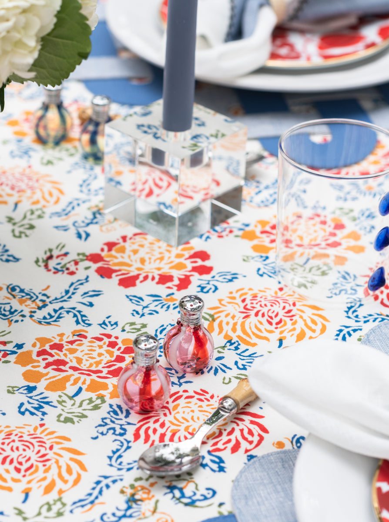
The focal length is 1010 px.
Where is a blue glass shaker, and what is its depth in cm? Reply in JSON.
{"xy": [95, 129], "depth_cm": 82.2}
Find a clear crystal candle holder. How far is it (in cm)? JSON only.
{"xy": [174, 172], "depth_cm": 72.1}
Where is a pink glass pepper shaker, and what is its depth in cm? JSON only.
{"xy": [144, 377], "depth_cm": 58.4}
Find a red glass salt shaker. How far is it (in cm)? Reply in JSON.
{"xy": [189, 338], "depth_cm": 61.3}
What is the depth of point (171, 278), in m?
0.708
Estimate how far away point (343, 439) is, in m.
0.528
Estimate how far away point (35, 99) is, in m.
0.927
